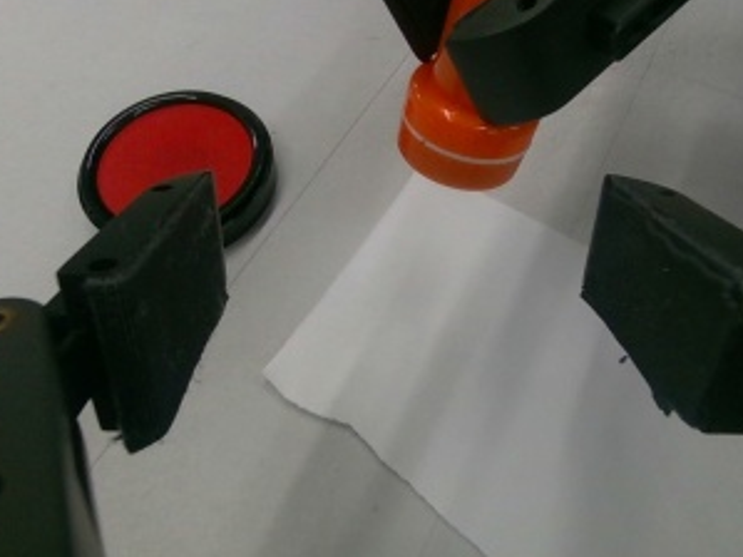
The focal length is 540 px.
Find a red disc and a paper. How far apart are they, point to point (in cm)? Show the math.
Red disc: pixel (185, 140), depth: about 19.6 cm
Paper: pixel (453, 351), depth: about 16.9 cm
Offset across the image: about 11.8 cm
Depth offset = 19.6 - 16.9 = 2.7 cm
Total distance = sqrt(offset across the image^2 + depth offset^2) = sqrt(11.8^2 + 2.7^2) = 12.1 cm
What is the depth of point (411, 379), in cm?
16.5
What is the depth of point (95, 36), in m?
0.243
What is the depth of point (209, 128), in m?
0.199
